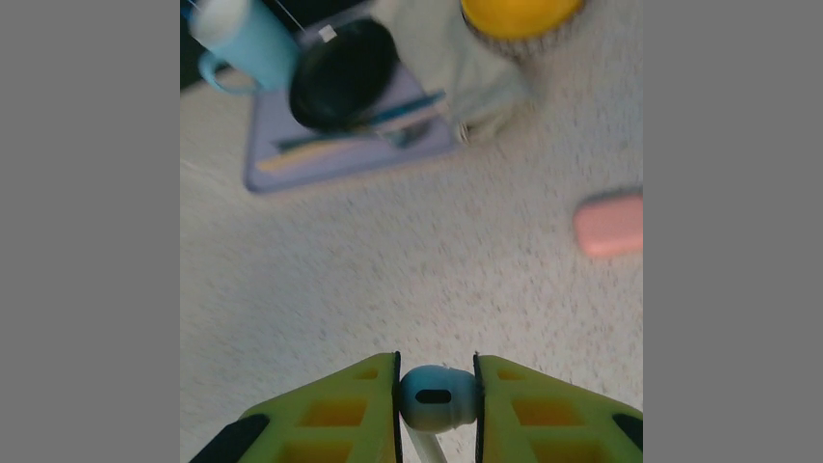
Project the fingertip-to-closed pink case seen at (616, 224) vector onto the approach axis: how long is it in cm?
19.2 cm
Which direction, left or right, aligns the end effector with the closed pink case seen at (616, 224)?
right
